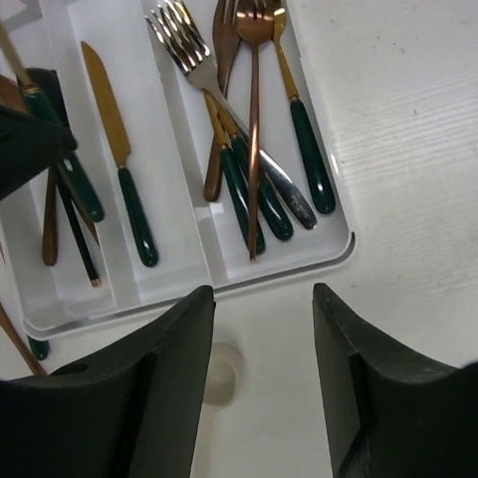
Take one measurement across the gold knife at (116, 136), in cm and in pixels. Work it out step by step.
Physical size ≈ 18.8 cm
Edges: (92, 48), (153, 266)
Size in the image = √((153 − 92)² + (266 − 48)²) = 226 px
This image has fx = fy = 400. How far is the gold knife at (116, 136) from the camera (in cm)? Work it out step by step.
Distance = focal length × physical size ÷ size in the image = 400 × 18.8 ÷ 226 = 33.3 cm
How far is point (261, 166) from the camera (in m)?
0.284
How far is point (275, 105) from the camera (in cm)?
28.9
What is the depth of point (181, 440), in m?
0.102
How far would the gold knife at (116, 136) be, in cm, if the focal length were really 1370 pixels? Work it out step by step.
Distance = focal length × physical size ÷ size in the image = 1370 × 18.8 ÷ 226 = 114.0 cm
